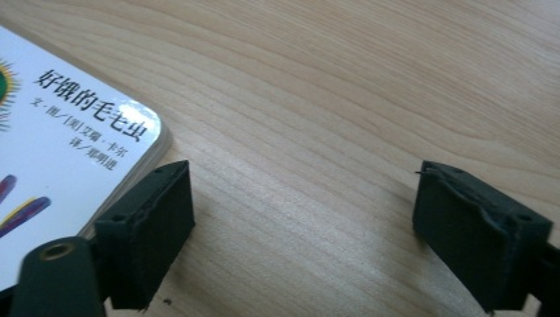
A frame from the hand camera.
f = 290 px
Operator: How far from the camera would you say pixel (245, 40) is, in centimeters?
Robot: Around 13.5 centimeters.
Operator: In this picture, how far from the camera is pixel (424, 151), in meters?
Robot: I'd say 0.111 meters.
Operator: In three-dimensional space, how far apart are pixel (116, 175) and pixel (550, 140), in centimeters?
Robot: Roughly 16.3 centimeters.
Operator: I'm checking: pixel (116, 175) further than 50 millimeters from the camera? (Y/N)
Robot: Y
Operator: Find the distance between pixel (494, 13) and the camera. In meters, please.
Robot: 0.141 meters, roughly.
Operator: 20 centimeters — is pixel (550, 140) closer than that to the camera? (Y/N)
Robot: Y
